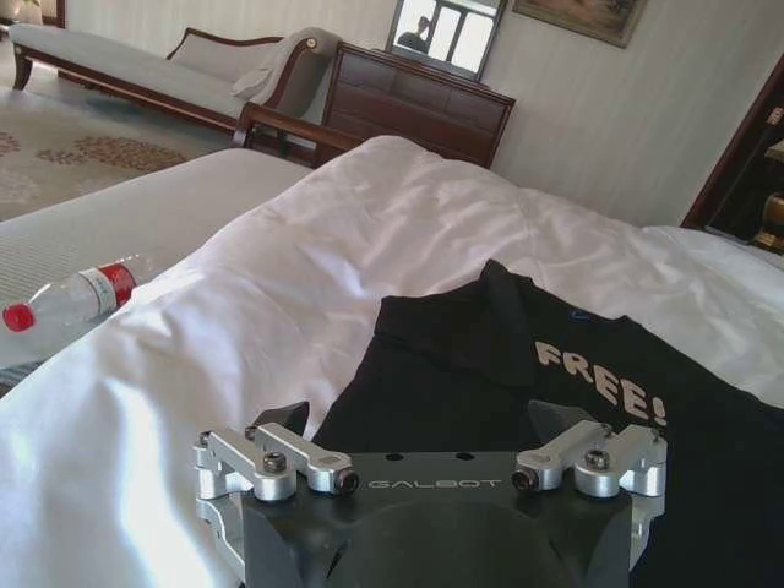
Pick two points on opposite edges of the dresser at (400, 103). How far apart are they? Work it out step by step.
Actual size ≈ 113.5 cm
Edge pixels: (330, 82), (501, 133)
Size in pixels = √((501 − 330)² + (133 − 82)²) = 178 px
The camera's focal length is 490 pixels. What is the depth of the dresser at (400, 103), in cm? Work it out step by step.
Distance = focal length × actual size / size in pixels = 490 × 113.5 / 178 = 312.4 cm
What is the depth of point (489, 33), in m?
3.26
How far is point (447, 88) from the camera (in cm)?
301.8
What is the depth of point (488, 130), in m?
3.09
